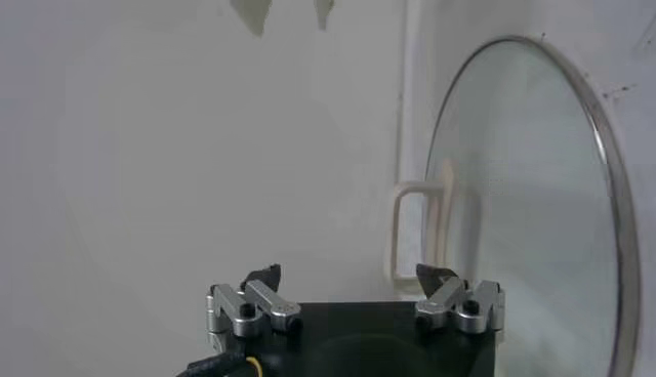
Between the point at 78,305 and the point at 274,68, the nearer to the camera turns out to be the point at 274,68.
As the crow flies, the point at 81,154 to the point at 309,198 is 43.1cm.
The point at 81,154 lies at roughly 61.9cm from the camera.
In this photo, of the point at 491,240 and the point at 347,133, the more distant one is the point at 347,133.
